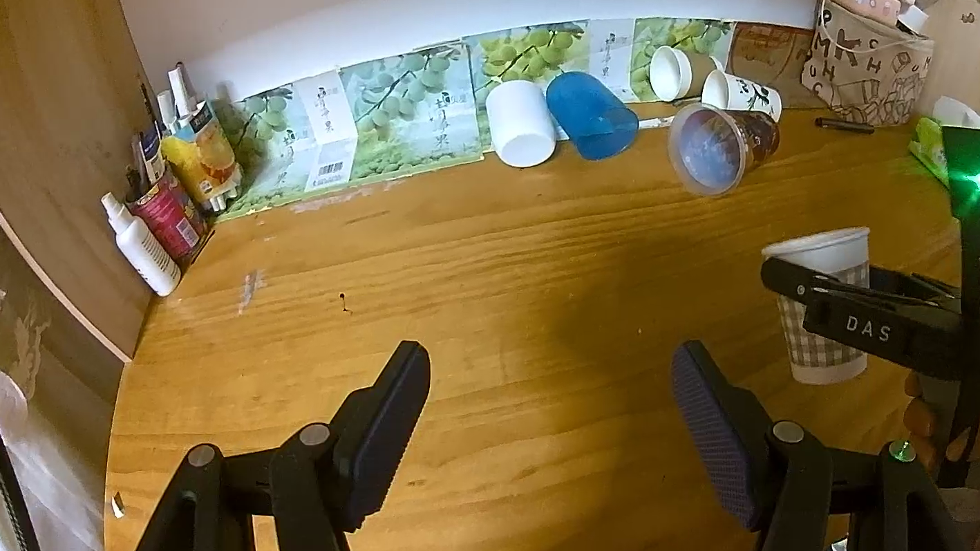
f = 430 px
Does the white cup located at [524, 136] have a width above 0.03 m?
Answer: yes
To get to the printed bag located at [869, 70] in this view, which way must the white cup slide, left or right?
Answer: right
